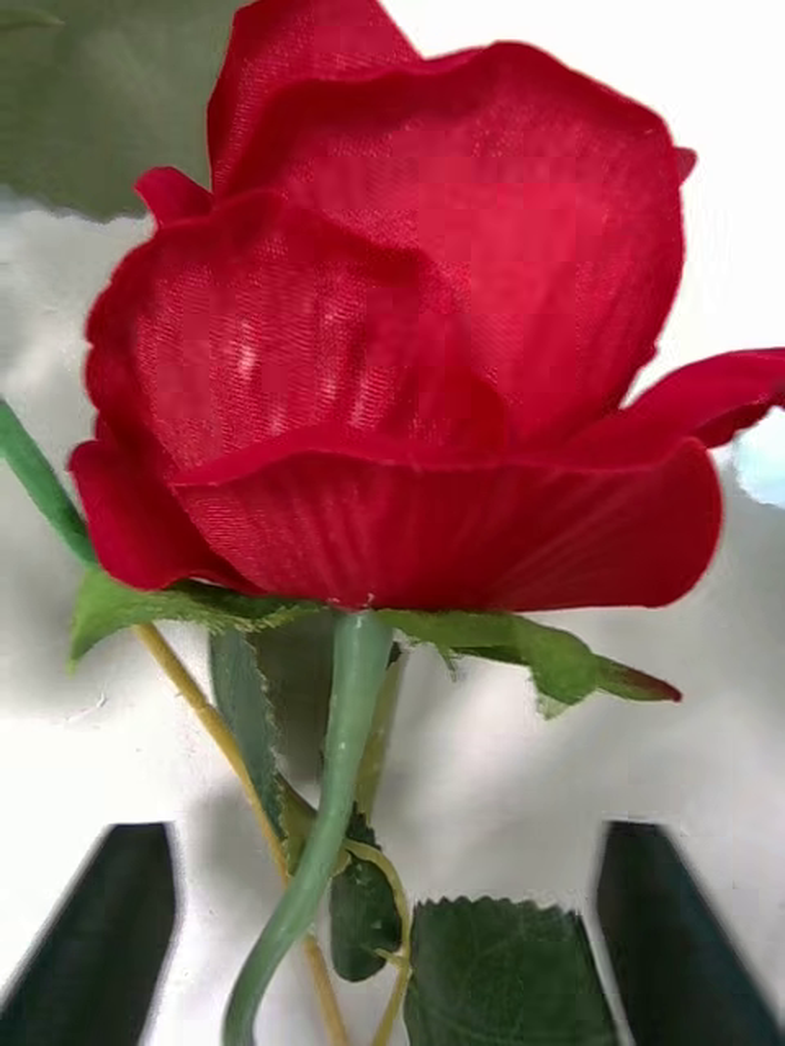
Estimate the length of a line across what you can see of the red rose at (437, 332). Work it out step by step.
Physical size ≈ 5.2 cm
Edge pixels: (411, 606), (464, 53)
Apparent size = √((464 − 411)² + (606 − 53)²) = 556 px
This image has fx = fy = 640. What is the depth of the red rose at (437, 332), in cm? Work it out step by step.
Depth = focal length × physical size / apparent size = 640 × 5.2 / 556 = 6.0 cm
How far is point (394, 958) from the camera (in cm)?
10.5
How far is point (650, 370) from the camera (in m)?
0.132
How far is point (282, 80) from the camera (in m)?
0.067
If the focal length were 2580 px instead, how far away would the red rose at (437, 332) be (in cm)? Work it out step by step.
Depth = focal length × physical size / apparent size = 2580 × 5.2 / 556 = 24.1 cm
